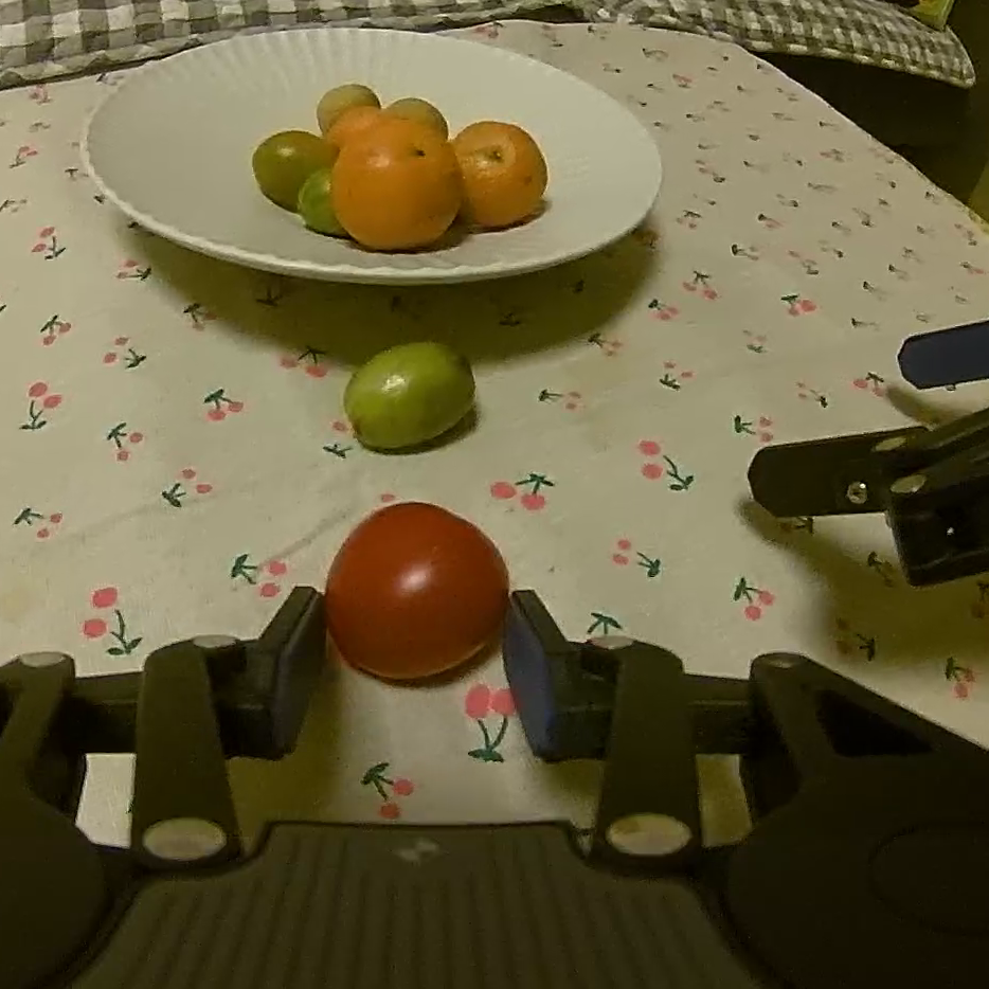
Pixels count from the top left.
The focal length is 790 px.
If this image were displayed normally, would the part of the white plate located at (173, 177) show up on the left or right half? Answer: Left.
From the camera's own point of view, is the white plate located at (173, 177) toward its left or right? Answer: Left.
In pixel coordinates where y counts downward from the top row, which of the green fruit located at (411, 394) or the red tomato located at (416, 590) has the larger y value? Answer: The red tomato.
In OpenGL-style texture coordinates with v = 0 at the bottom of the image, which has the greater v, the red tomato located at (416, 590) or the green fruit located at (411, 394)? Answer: The green fruit.
